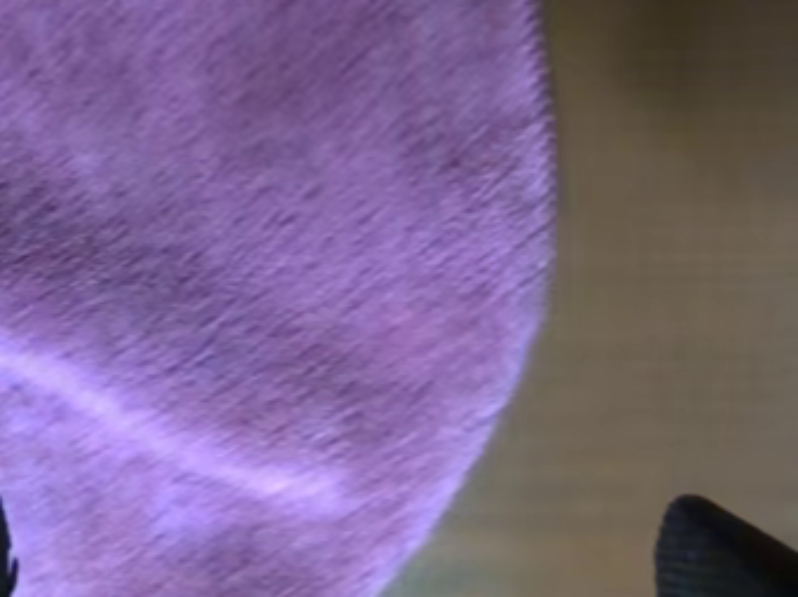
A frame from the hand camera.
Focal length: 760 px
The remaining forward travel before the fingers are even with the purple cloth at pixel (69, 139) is 0.063 m.
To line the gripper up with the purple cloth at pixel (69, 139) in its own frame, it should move 0.047 m to the left and 0.036 m up.
